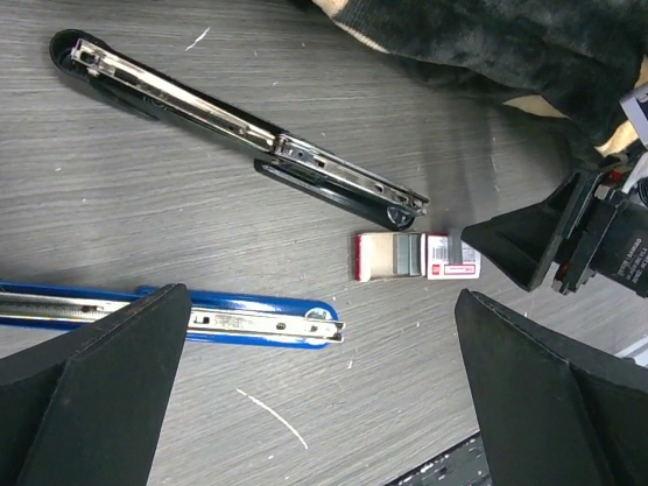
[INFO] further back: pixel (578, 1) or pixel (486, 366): pixel (578, 1)
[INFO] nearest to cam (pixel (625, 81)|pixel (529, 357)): pixel (529, 357)
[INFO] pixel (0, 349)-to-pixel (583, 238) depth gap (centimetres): 6
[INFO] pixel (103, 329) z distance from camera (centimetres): 10
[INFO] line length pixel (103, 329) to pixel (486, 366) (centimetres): 10
